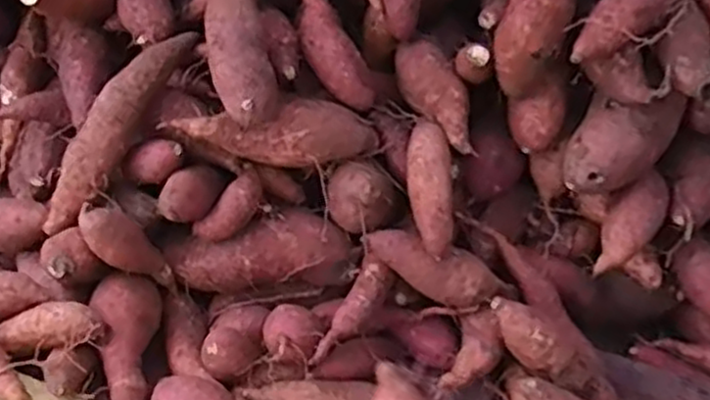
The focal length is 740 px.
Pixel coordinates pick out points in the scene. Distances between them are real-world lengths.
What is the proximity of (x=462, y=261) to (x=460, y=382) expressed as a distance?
0.107 m

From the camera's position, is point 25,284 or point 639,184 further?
point 639,184

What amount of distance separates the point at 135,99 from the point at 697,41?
18.80 inches

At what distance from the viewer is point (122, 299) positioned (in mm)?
659

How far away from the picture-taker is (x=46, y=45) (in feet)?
2.484

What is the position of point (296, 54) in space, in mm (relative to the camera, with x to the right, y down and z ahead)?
(-56, -135, 692)

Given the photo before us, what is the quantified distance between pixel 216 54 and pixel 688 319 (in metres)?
0.526

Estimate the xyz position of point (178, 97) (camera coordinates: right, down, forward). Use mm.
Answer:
(-170, -99, 698)

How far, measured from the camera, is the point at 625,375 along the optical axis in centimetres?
76.8

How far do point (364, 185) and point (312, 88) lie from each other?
4.40 inches

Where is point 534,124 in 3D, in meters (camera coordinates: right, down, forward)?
(0.158, -0.069, 0.723)

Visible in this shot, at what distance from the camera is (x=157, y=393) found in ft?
2.071

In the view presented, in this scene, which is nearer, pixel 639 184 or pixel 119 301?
pixel 119 301

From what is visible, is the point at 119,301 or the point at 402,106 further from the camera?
the point at 402,106

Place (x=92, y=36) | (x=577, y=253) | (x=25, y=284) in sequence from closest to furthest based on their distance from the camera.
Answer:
1. (x=25, y=284)
2. (x=92, y=36)
3. (x=577, y=253)

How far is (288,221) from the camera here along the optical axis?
706mm

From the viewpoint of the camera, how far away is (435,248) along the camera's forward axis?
67.8 centimetres

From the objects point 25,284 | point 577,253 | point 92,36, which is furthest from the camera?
point 577,253

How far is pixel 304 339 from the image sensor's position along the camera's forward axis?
25.47 inches

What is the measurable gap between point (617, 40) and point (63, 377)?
545 mm

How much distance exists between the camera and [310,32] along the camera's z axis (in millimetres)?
692

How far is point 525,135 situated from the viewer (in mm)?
725

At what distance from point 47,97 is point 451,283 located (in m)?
0.433
